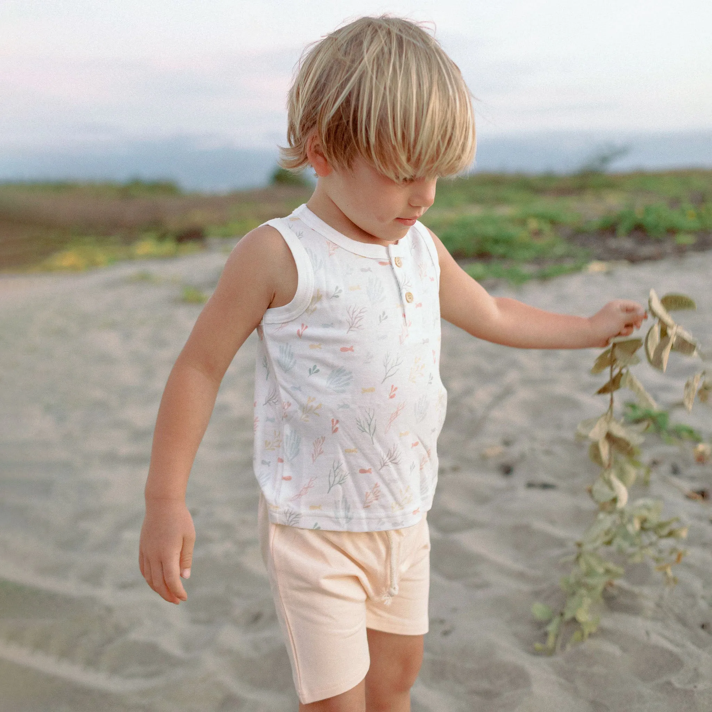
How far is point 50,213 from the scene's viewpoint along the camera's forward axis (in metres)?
10.4

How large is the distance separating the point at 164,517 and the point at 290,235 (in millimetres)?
575

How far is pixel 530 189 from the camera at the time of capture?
38.0 feet

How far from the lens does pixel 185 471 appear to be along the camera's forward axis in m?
1.37

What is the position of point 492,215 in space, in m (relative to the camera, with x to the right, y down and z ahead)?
(1.55, -1.60, 8.30)

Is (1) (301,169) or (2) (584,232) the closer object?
(1) (301,169)

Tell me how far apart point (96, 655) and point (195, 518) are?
0.75 m

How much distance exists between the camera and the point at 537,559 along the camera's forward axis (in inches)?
91.8

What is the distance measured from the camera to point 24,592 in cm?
233

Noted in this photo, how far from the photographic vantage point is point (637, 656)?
1.86 m

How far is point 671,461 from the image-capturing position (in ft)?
9.05

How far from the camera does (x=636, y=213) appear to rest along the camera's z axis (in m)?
7.44

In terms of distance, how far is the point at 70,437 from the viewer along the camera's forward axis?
11.8ft

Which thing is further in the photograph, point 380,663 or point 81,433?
point 81,433

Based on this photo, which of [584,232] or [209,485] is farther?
[584,232]

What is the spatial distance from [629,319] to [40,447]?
2794 mm

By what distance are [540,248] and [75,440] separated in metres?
4.77

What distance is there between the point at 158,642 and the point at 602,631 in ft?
4.10

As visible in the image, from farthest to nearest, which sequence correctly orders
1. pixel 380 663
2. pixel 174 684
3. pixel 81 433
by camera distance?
pixel 81 433, pixel 174 684, pixel 380 663

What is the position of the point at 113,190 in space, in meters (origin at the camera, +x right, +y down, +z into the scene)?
(-4.05, -2.76, 12.21)

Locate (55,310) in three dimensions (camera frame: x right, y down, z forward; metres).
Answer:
(-2.61, -0.39, 6.34)

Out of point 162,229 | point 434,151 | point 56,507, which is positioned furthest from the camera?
point 162,229

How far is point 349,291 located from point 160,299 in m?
5.35
